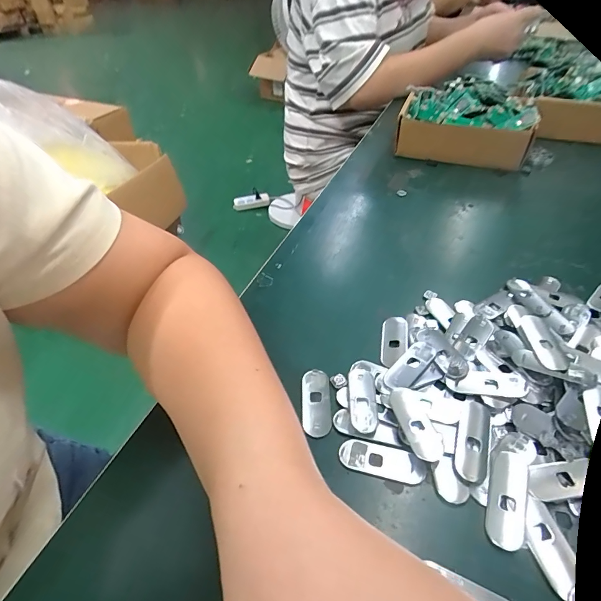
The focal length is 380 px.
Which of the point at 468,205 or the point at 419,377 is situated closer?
the point at 419,377

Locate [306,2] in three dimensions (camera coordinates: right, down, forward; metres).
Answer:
(0.010, -0.524, 0.669)

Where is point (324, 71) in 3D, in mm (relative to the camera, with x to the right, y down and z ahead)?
(43, -408, 678)

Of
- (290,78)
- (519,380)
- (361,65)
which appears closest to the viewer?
(519,380)

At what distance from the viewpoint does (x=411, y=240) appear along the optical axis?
0.395m

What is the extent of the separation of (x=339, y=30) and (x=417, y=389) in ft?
2.084

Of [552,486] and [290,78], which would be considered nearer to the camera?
[552,486]

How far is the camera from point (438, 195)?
1.494 ft

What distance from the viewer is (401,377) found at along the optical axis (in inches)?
10.42

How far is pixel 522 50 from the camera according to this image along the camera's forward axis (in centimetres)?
84.5

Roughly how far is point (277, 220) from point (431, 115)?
1.128 m

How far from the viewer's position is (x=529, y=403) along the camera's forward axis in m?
0.243

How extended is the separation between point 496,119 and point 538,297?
26.7 cm

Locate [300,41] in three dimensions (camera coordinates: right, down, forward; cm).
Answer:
(0.1, -49.6, 72.9)

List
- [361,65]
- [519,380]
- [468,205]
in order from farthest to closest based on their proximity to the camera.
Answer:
[361,65] → [468,205] → [519,380]

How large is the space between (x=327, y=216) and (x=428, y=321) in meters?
0.185

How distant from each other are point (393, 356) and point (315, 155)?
2.268 feet

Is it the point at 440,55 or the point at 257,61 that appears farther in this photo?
the point at 257,61

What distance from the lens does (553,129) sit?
54.3 cm

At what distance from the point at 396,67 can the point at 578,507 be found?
0.688m

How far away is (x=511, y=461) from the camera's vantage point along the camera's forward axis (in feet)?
0.729

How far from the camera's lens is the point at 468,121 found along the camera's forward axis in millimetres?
478

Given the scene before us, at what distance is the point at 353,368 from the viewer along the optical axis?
27.7cm
